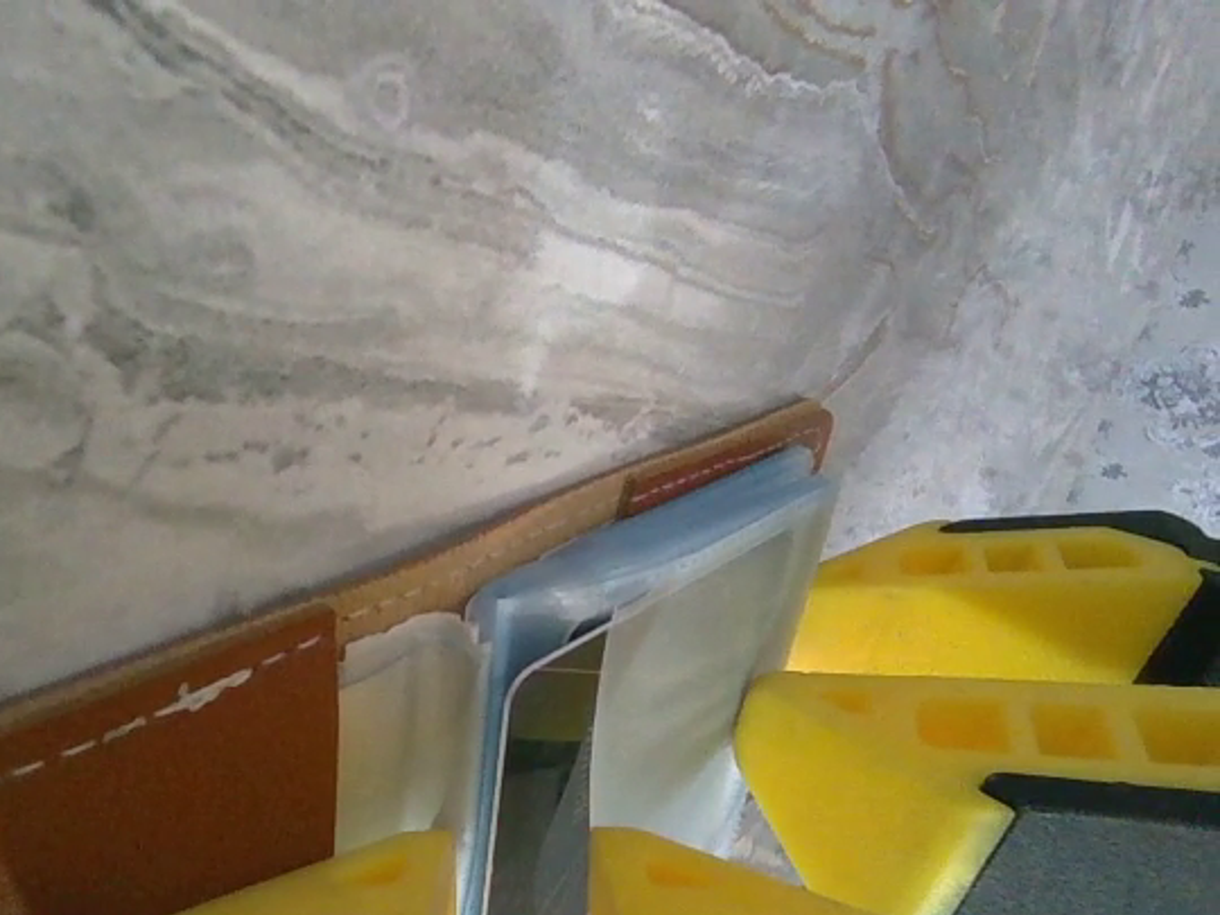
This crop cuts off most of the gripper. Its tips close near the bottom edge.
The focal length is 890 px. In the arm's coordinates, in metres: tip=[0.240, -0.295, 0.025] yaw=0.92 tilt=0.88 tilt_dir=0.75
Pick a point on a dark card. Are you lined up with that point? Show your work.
Dark card: at (534, 814)
Going straight down, the gripper lands at: (487, 853)
Gap right in the picture: about 0.007 m
Gap up in the picture: about 0.000 m
Picture right, in the arm's axes = (cos(yaw), sin(yaw)) = (cos(0.92), sin(0.92)) = (0.606, 0.796)
Picture up, in the arm's axes = (-sin(yaw), cos(yaw)) = (-0.796, 0.606)
Move = gap right * picture right + gap up * picture up = 0.007 * (0.606, 0.796) + 0.000 * (-0.796, 0.606) = (0.004, 0.006) m
Goal = tip + move = (0.240, -0.295) + (0.004, 0.006) = (0.244, -0.289) m
Distance to move = sqrt(0.004^2 + 0.006^2) = 0.007 m
Lined up (within 0.02 m)? 0.007 < 0.02, so yes
